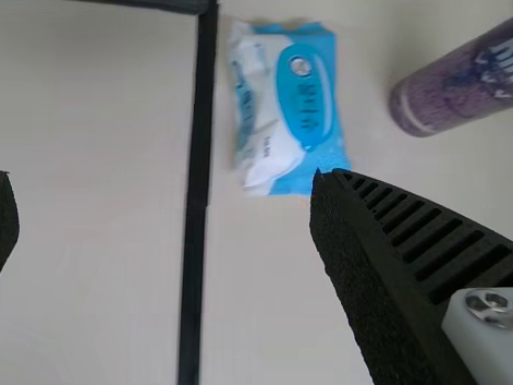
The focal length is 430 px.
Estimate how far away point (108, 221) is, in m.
0.332
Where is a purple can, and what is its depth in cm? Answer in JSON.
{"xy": [466, 75], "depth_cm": 29.3}
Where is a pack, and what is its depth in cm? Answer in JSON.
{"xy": [285, 107], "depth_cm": 31.0}
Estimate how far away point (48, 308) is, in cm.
31.3
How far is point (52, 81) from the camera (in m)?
0.346
